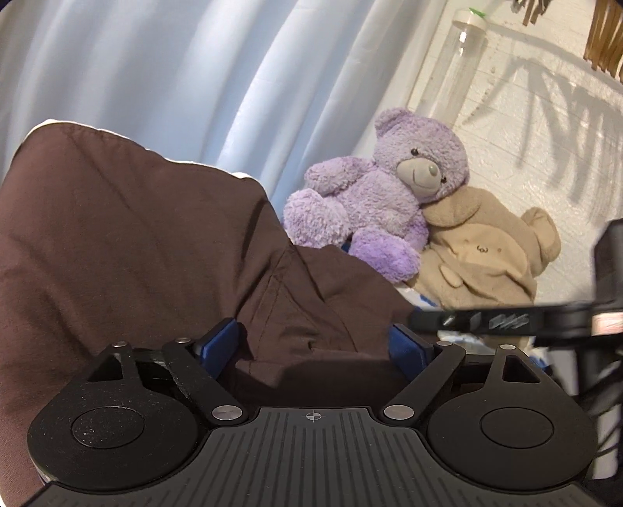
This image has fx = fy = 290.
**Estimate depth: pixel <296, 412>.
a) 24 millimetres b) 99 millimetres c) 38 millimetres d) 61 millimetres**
d

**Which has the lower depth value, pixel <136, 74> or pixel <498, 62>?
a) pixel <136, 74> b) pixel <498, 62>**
a

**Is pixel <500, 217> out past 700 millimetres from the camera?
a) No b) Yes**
a

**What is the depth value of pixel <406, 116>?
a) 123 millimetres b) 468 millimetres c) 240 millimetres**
b

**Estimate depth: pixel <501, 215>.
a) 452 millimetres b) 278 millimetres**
a

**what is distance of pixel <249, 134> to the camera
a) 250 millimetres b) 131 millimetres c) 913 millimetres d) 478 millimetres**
d

